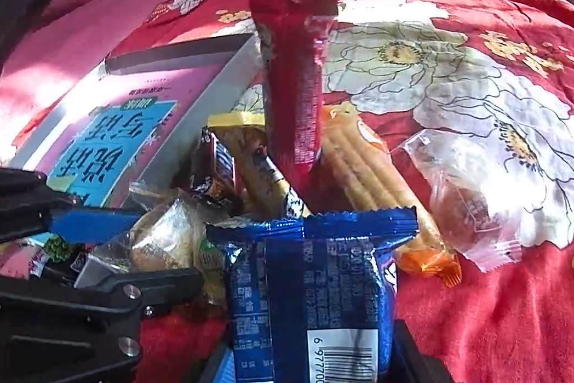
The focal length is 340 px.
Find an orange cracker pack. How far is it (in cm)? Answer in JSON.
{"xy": [377, 187], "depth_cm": 13.2}
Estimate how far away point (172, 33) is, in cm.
38.1
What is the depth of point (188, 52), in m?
0.297
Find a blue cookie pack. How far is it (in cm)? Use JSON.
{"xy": [316, 302], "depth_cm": 9.7}
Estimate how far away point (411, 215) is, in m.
0.099
